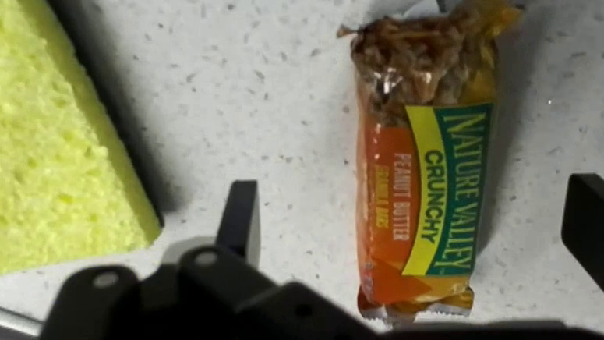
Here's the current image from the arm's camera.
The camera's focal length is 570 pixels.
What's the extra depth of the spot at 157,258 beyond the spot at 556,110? About 53 mm
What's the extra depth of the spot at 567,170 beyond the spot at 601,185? About 53 mm
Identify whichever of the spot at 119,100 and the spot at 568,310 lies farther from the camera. The spot at 568,310
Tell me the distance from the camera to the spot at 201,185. About 216 mm
